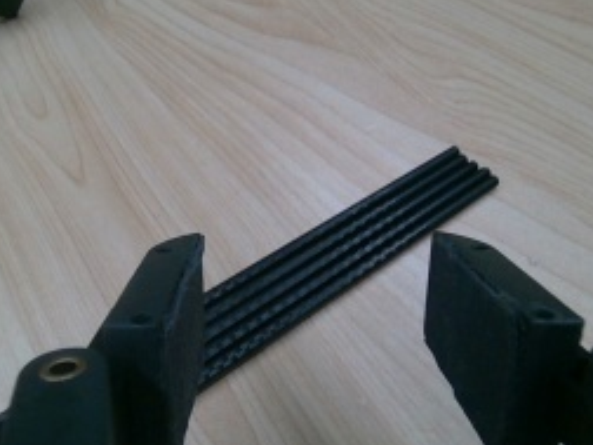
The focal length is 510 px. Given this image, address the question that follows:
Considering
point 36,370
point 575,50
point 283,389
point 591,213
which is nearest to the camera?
point 36,370

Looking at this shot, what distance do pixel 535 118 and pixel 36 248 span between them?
0.20m

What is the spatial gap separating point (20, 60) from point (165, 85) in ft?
0.28

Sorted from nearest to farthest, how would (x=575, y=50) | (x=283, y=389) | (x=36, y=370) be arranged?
(x=36, y=370), (x=283, y=389), (x=575, y=50)

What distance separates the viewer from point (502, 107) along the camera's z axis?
21.4cm

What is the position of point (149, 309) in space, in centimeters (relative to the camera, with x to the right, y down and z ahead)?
(-2.2, 1.3, 7.4)

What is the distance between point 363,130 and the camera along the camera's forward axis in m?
0.21

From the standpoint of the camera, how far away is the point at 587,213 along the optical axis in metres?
0.18

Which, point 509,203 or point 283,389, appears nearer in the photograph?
point 283,389

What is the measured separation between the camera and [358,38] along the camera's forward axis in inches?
9.67

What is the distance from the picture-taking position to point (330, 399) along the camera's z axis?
0.15m

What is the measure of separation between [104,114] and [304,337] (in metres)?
0.14

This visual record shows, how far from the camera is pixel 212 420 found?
148 mm

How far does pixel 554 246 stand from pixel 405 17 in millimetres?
137

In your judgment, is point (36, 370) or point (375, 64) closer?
point (36, 370)

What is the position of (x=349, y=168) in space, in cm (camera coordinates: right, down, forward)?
(2.0, -2.1, 20.0)

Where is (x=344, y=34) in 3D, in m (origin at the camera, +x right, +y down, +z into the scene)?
(0.023, -0.090, 0.249)

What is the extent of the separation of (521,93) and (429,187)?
68 millimetres

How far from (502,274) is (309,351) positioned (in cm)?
8.6

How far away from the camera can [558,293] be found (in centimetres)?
16.6

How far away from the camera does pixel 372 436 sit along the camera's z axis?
14.3 cm

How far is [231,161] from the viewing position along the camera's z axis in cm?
20.6
